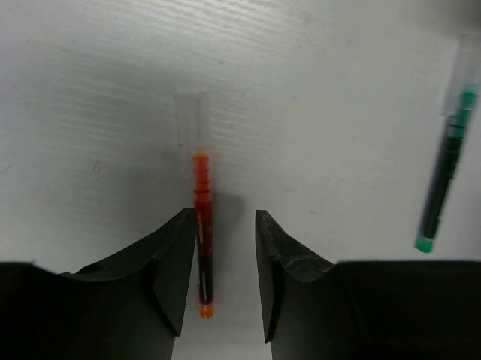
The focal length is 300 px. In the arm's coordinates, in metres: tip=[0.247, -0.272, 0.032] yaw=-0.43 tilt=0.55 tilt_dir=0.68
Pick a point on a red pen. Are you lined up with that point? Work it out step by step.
Red pen: pixel (201, 217)
Going straight down, the gripper lands at: (217, 200)
Gap right in the image ≈ -0.010 m
Gap up in the image ≈ -0.006 m
Image right, in the arm's axes = (cos(yaw), sin(yaw)) = (cos(-0.43), sin(-0.43)) = (0.909, -0.417)
Image up, in the arm's axes = (-sin(yaw), cos(yaw)) = (0.417, 0.909)
Move = gap right × image right + gap up × image up = -0.010 × (0.909, -0.417) + (-0.006) × (0.417, 0.909) = (-0.012, -0.001) m
New position = tip + move = (0.247, -0.272) + (-0.012, -0.001) = (0.235, -0.273) m
Length of the move = √((-0.012)² + (-0.001)²) = 0.012 m
Lined up (within 0.02 m)? 0.012 < 0.02, so yes
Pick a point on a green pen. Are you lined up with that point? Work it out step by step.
Green pen: pixel (445, 181)
Going straight down, the gripper lands at: (217, 200)
Gap right in the image ≈ 0.145 m
Gap up in the image ≈ 0.001 m
Image right, in the arm's axes = (cos(yaw), sin(yaw)) = (cos(-0.43), sin(-0.43)) = (0.909, -0.417)
Image up, in the arm's axes = (-sin(yaw), cos(yaw)) = (0.417, 0.909)
Move = gap right × image right + gap up × image up = 0.145 × (0.909, -0.417) + 0.001 × (0.417, 0.909) = (0.132, -0.060) m
New position = tip + move = (0.247, -0.272) + (0.132, -0.060) = (0.379, -0.332) m
Length of the move = √(0.132² + (-0.060)²) = 0.145 m
Lined up (within 0.02 m)? 0.145 ≥ 0.02, so no
